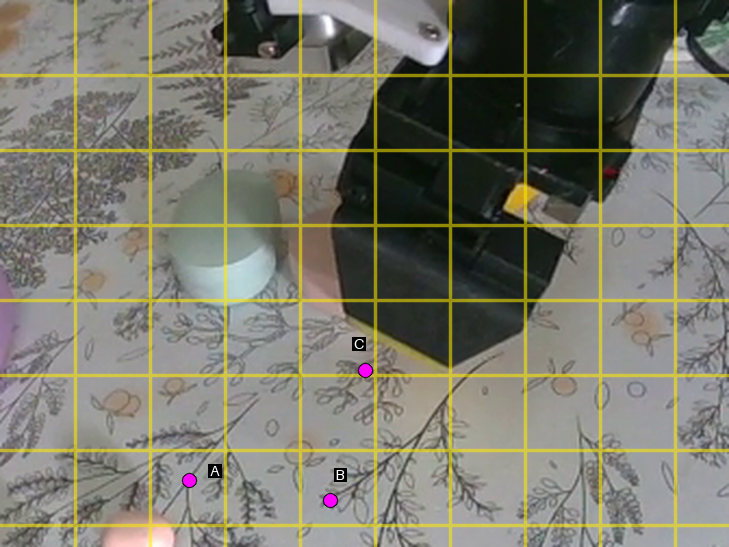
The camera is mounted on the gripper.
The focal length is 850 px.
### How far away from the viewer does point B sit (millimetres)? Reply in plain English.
The distance between the camera and point B comes out to 257 millimetres.

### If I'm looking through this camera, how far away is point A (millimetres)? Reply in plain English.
Point A has a depth from the camera of 265 millimetres.

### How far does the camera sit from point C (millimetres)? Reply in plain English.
From where the picture was taken, point C is about 295 millimetres away.

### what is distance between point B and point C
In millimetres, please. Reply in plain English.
Point B and point C sit about 53 millimetres from each other.

